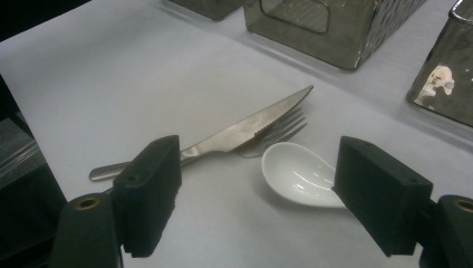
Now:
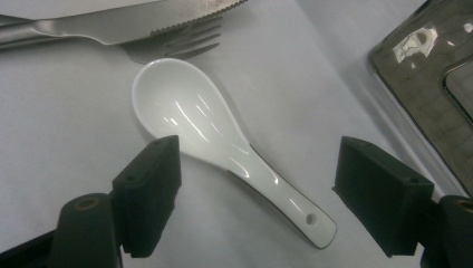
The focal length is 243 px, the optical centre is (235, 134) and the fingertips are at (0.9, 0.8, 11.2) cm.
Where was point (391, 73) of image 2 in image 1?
[432, 103]
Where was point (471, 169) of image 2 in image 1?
out of view
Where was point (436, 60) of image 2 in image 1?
[463, 82]
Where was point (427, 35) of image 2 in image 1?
[443, 71]
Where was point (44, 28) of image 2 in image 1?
[190, 152]
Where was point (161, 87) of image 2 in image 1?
[279, 163]
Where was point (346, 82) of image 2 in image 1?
[401, 121]
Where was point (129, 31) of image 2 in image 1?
[239, 139]
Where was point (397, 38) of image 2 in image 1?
[422, 80]
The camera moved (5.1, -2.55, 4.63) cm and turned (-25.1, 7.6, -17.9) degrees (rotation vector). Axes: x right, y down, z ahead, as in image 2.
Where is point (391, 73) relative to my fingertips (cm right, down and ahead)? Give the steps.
Same point in image 1: (432, 103)
Lens distortion: small, but the shift is too small to rely on once the turn is undone
Depth ≈ 14.7 cm
Right of the camera = (x - centre x) · depth / focal length = (391 - 235) · 14.7 / 243 = 9.4 cm
Down from the camera = (y - centre y) · depth / focal length = (73 - 134) · 14.7 / 243 = -3.7 cm
Offset = (right, down, depth) - fingertips = (9.4, -3.7, 14.7) - (0.9, 0.8, 11.2) = (8.5, -4.5, 3.5) cm
Between the fingers? no
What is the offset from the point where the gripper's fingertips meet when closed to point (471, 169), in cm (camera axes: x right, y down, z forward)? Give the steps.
Same point in image 1: out of view, so can't triangulate
Depth ≈ 13.7 cm
Right of the camera = (x - centre x) · depth / focal length = (471 - 235) · 13.7 / 243 = 13.3 cm
Down from the camera = (y - centre y) · depth / focal length = (169 - 134) · 13.7 / 243 = 2.0 cm
Offset = (right, down, depth) - fingertips = (13.3, 2.0, 13.7) - (0.9, 0.8, 11.2) = (12.4, 1.2, 2.5) cm
Between the fingers? no
